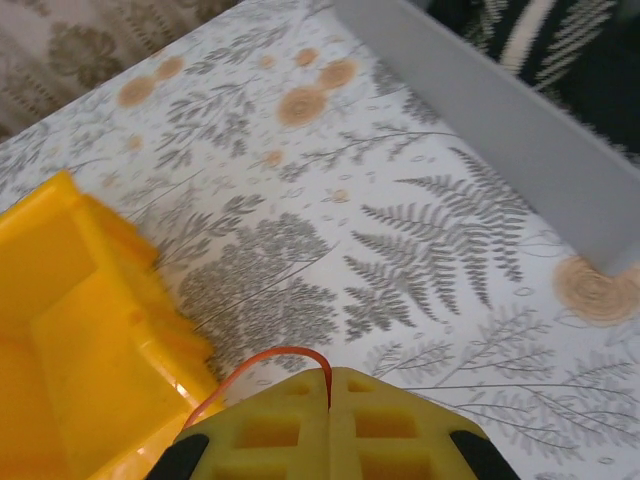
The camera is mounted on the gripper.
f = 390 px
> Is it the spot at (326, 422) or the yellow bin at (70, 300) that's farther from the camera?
The yellow bin at (70, 300)
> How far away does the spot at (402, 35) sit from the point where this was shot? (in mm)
Approx. 248 mm
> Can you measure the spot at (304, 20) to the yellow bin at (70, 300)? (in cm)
Approx. 31.0 cm
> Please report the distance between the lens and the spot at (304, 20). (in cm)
Approx. 35.9 cm
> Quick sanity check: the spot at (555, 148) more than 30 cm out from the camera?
Nope
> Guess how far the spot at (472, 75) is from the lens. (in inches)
Approx. 8.0 in
